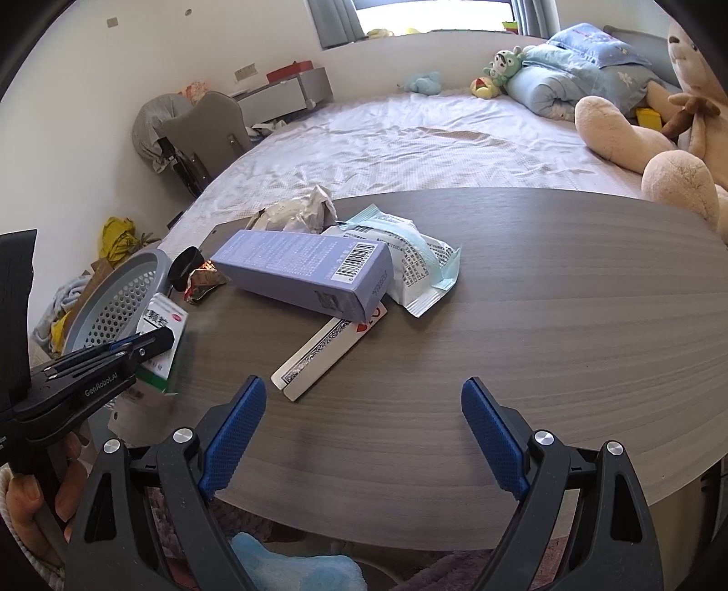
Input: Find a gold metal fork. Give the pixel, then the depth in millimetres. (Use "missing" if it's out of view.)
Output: missing
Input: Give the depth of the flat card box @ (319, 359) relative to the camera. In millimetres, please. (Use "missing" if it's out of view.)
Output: 166 millimetres
